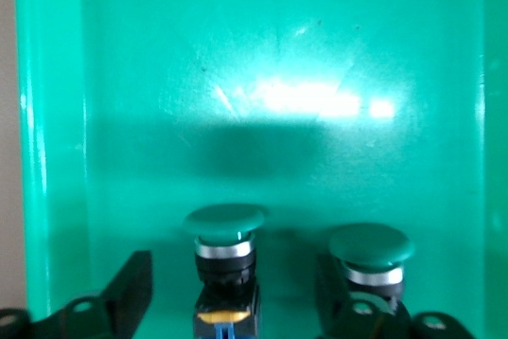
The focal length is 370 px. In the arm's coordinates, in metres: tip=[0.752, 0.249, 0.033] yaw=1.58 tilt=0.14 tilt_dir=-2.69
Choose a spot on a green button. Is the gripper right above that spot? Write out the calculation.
Green button: at (375, 247)
Spot straight below the gripper: (237, 266)
Error right in the image ≈ 0.065 m
Error up in the image ≈ 0.004 m
Image right, in the arm's axes = (cos(yaw), sin(yaw)) = (cos(1.58), sin(1.58)) = (-0.009, 1.000)
Image up, in the arm's axes = (-sin(yaw), cos(yaw)) = (-1.000, -0.009)
Move = error right × image right + error up × image up = 0.065 × (-0.009, 1.000) + 0.004 × (-1.000, -0.009) = (-0.005, 0.065) m
Target = tip + move = (0.752, 0.249) + (-0.005, 0.065) = (0.747, 0.314) m
Distance to move = √((-0.005)² + 0.065²) = 0.065 m
Lined up (within 0.02 m)? 0.065 ≥ 0.02, so no
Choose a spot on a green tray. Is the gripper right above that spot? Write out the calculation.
Green tray: at (330, 67)
Spot straight below the gripper: (237, 266)
Error right in the image ≈ 0.047 m
Error up in the image ≈ 0.095 m
Image right, in the arm's axes = (cos(yaw), sin(yaw)) = (cos(1.58), sin(1.58)) = (-0.009, 1.000)
Image up, in the arm's axes = (-sin(yaw), cos(yaw)) = (-1.000, -0.009)
Move = error right × image right + error up × image up = 0.047 × (-0.009, 1.000) + 0.095 × (-1.000, -0.009) = (-0.095, 0.046) m
Target = tip + move = (0.752, 0.249) + (-0.095, 0.046) = (0.657, 0.295) m
Distance to move = √((-0.095)² + 0.046²) = 0.106 m
Lined up (within 0.02 m)? 0.106 ≥ 0.02, so no
